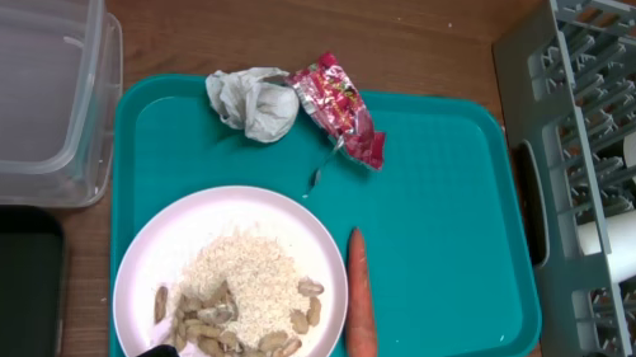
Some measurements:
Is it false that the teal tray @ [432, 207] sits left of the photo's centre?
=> Yes.
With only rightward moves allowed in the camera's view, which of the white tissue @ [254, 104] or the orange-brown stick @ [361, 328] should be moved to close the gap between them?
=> The white tissue.
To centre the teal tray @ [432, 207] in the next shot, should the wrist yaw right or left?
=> Right.
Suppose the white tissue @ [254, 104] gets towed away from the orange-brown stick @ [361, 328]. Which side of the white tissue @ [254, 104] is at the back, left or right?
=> Right.
